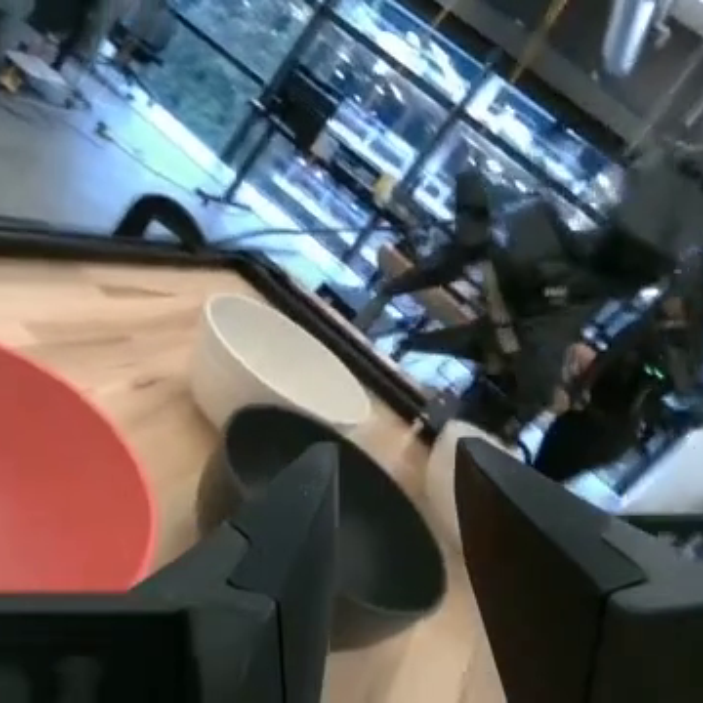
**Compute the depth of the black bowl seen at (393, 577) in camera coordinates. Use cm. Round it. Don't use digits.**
thirty-six centimetres

